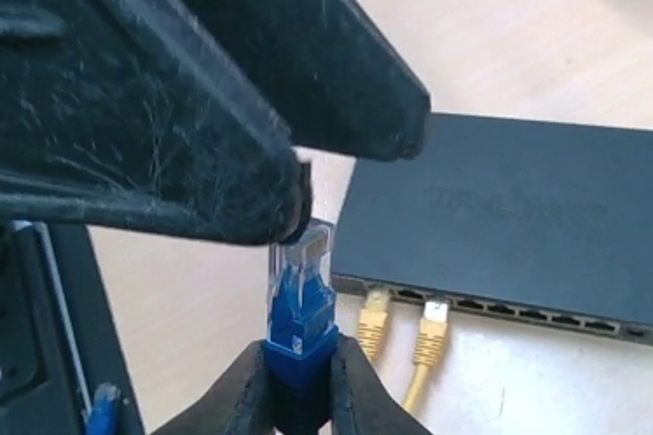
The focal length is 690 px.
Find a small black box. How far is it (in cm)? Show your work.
Position in the image: (517, 217)
Edges: (500, 319), (522, 121)
Apparent size = sqrt((522 - 500)^2 + (319 - 121)^2) = 199 px
True size: about 10.1 cm
Distance from the camera = focal length * true size / apparent size = 690 * 10.1 / 199 = 35.0 cm
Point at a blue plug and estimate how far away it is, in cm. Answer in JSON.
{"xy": [299, 296], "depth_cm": 12.2}
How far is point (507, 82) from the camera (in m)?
0.39
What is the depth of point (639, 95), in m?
0.36
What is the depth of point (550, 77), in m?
0.38
